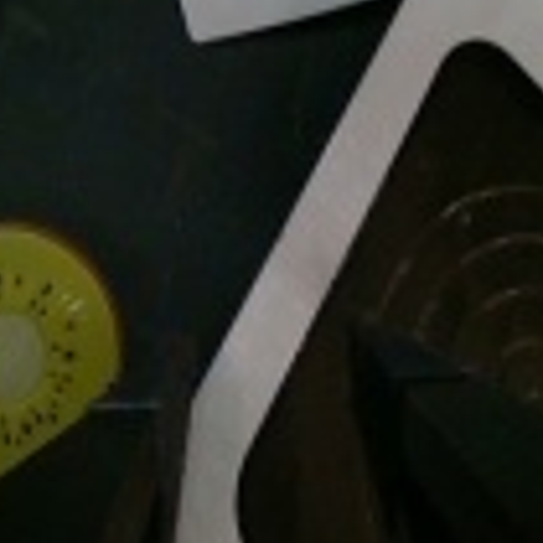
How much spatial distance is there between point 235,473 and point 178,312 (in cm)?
3.6

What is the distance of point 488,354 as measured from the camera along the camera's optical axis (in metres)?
0.204

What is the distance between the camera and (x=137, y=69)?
204 millimetres

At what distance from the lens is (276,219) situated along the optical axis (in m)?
0.208

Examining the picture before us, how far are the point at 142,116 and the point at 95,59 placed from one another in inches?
0.62

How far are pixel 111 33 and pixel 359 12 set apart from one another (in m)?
0.067

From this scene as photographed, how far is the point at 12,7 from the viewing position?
7.80 inches

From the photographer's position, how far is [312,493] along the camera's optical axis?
18.4cm

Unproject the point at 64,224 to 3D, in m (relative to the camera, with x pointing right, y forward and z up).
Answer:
(-0.050, 0.196, 0.009)

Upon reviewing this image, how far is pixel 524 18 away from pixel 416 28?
31 millimetres

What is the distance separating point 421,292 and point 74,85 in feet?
0.309

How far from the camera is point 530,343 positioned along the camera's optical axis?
20.7 centimetres

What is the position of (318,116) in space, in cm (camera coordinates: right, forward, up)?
(1.2, 21.4, 3.1)

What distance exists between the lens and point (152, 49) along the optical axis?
0.206 metres

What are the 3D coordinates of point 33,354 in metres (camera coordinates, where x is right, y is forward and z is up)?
(-0.049, 0.168, -0.013)

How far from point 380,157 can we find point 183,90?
0.169 ft

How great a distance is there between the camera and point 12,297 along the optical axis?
0.168 metres

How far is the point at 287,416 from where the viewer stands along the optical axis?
0.608 feet
